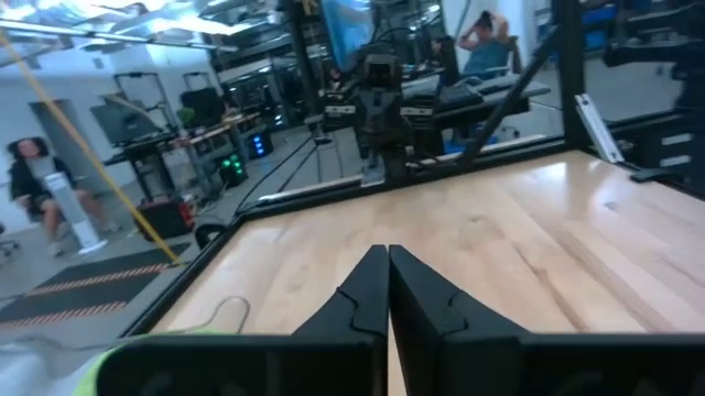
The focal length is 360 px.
Question: What's the camera depth reading for the point at [630, 169]?
A. 26.7 cm
B. 113.8 cm
C. 55.1 cm
D. 234.9 cm
Answer: C

Question: What's the camera depth reading for the point at [593, 310]?
A. 64.4 cm
B. 31.4 cm
Answer: B

Question: What's the camera depth reading for the point at [54, 80]?
A. 446.6 cm
B. 174.0 cm
C. 278.8 cm
Answer: A

Question: What's the camera depth reading for the point at [230, 80]?
A. 505.7 cm
B. 1875.5 cm
C. 973.9 cm
D. 262.6 cm
Answer: A

Question: What's the camera depth reading for the point at [337, 257]?
A. 32.8 cm
B. 53.7 cm
Answer: B

Question: What's the camera depth reading for the point at [216, 100]?
A. 1542.6 cm
B. 484.8 cm
C. 864.8 cm
D. 2751.6 cm
Answer: B

Question: From this vantage point, how far off is the point at [372, 102]?
A. 26.8 cm
B. 55.6 cm
Answer: B

